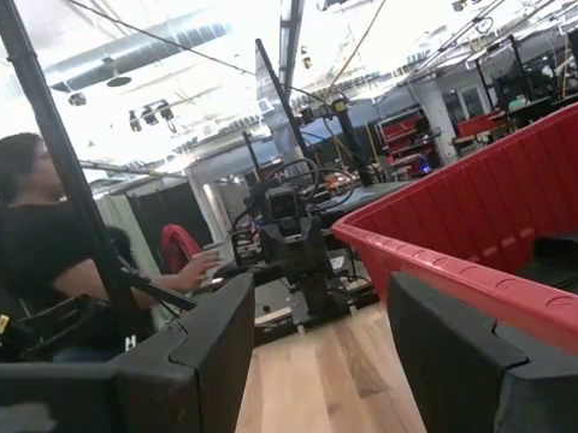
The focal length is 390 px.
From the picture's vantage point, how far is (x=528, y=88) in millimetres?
5140

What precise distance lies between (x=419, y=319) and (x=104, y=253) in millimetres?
757

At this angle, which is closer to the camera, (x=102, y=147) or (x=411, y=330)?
(x=411, y=330)

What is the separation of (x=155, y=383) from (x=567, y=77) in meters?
6.849

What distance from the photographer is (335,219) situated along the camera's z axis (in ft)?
2.129

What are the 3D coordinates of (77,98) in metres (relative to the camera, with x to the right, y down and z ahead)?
(-2.149, -1.204, 3.931)

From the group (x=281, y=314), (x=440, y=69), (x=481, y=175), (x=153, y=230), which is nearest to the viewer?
(x=481, y=175)

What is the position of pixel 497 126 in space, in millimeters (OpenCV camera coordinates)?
(2881, -1238, 5388)

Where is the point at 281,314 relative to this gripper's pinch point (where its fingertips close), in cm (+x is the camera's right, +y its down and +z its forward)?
(-2.8, 20.0, 76.3)

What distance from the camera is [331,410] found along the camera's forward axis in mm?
481

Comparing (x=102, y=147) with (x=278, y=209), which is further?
(x=102, y=147)

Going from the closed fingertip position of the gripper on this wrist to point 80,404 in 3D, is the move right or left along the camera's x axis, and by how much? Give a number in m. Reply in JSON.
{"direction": "left", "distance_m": 0.029}

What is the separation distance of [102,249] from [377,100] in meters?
5.845

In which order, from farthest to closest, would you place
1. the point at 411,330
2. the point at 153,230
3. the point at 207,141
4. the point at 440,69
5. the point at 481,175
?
the point at 440,69 > the point at 207,141 > the point at 153,230 > the point at 481,175 > the point at 411,330

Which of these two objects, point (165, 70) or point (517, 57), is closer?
point (165, 70)

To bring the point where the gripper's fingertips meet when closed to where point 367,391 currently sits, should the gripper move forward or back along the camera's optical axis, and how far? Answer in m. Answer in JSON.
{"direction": "forward", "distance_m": 0.384}

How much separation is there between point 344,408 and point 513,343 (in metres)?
0.464

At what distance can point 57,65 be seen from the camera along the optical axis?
3755mm

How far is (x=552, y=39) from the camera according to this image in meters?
5.583

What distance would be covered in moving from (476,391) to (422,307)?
0.021 metres

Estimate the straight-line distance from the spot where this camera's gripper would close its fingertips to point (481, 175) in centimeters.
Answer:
54.9

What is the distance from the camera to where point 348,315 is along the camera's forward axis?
76.5cm

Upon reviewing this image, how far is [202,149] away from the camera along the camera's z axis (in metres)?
4.904

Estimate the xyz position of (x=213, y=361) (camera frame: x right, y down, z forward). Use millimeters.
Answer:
(-13, 25, 66)

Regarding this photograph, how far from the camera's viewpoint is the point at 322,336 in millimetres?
715

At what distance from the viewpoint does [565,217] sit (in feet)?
1.907

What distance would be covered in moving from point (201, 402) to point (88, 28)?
14.503 ft
